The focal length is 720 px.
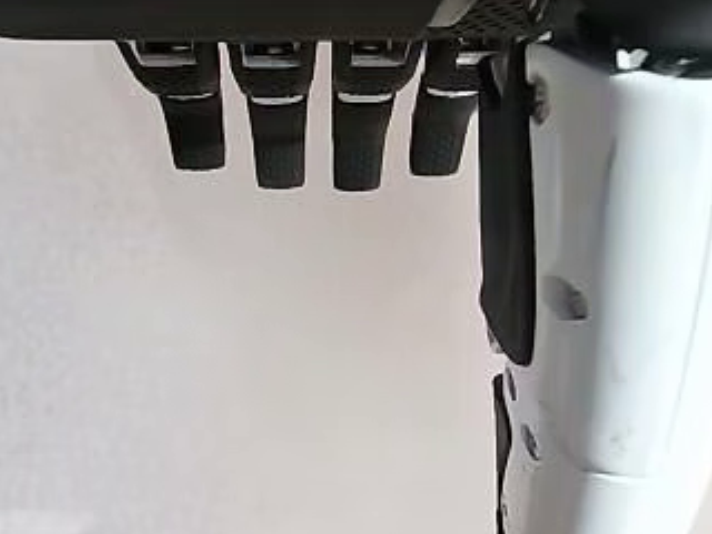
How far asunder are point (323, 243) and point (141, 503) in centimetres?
47.4

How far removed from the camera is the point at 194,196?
916 millimetres

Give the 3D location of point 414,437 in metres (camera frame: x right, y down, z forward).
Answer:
(0.096, 0.279, 1.210)

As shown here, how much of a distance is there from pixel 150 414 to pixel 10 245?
9.44 inches

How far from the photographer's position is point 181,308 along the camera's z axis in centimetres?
86.7

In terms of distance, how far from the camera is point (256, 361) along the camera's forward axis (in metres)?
0.953

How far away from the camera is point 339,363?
3.546ft

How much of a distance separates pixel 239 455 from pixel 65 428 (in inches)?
9.37

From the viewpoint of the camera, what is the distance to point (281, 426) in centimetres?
96.5

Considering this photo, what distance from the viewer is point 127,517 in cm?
76.1

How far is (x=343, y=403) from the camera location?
107.4cm

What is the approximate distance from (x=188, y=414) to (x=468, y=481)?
65.3 centimetres

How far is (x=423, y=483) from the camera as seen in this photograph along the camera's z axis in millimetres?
1207

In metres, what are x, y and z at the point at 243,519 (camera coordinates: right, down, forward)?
(-0.135, 0.303, 0.886)

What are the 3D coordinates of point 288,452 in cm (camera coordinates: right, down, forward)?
(-8.9, 24.4, 96.6)

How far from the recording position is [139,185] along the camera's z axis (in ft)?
2.783

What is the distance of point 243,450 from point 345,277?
336 millimetres
